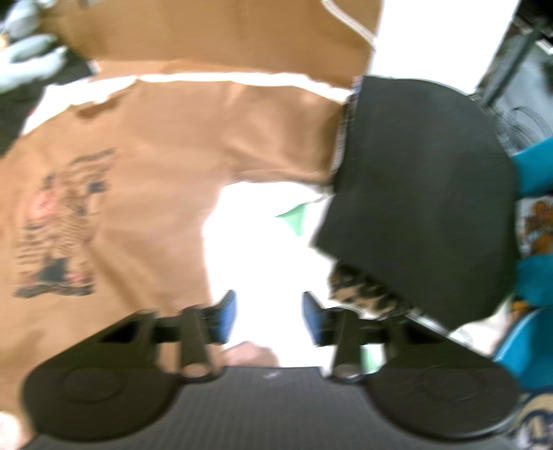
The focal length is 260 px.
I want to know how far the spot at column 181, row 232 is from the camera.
11.3 inches
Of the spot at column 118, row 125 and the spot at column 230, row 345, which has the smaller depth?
the spot at column 230, row 345
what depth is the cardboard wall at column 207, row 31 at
15.8 inches
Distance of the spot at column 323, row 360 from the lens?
9.4 inches
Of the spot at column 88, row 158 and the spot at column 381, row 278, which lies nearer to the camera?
the spot at column 381, row 278
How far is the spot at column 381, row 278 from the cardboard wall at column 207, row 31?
21.6 inches
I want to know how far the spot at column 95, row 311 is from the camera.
9.7 inches
